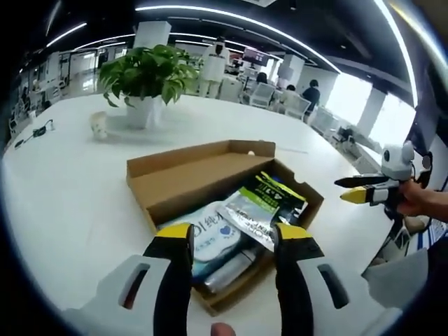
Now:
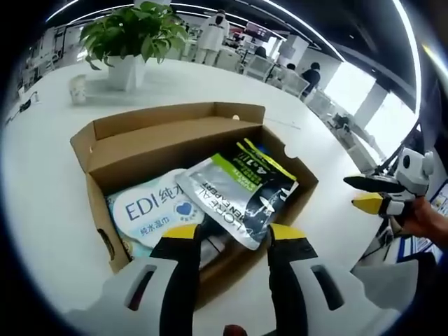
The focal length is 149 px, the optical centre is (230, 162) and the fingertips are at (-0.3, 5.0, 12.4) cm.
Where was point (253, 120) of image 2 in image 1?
[266, 155]
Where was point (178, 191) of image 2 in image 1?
[219, 218]
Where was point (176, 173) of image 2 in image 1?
[215, 205]
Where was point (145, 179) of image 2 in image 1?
[188, 210]
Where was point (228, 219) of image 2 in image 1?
[258, 234]
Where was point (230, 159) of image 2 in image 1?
[253, 190]
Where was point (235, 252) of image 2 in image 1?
[264, 260]
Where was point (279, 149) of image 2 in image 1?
[290, 177]
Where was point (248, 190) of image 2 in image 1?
[269, 212]
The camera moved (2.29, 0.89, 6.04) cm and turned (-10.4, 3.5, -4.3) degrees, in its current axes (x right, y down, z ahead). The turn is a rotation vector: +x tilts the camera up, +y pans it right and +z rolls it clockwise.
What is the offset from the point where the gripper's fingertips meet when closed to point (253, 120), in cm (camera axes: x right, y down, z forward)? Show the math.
Same point in image 1: (266, 155)
Lens distortion: too large to triangulate
Estimated depth ≈ 29.5 cm
Right of the camera ≈ 4.8 cm
Down from the camera ≈ -8.5 cm
Offset = (right, down, depth) - fingertips = (4.8, -8.5, 29.5) - (-0.3, 5.0, 12.4) = (5.1, -13.5, 17.1) cm
If I closed now, would that point be between the fingertips? no
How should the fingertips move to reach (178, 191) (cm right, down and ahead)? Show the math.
Same point in image 1: (219, 218)
Lens distortion: small
Without the rotation = (219, 218) rotated by (10.4, -3.5, 4.3) degrees = (208, 188)
Disparity in x = 208 - 178 = 30 px
Pixels from centre = 208 - 230 = -22 px
Depth = (focal length × move right - pixels from centre × move ahead) / disparity = (149 × 2.29 - (-22) × 6.04) / 30 = (341.21 - (-132.88)) / 30 = 474.09 / 30 = 15.8 cm
Right of the camera ≈ -5.8 cm
Down from the camera ≈ 3.3 cm
Offset = (right, down, depth) - fingertips = (-5.8, 3.3, 15.8) - (-0.3, 5.0, 12.4) = (-5.5, -1.7, 3.4) cm
If I closed now, would that point be between the fingertips? no
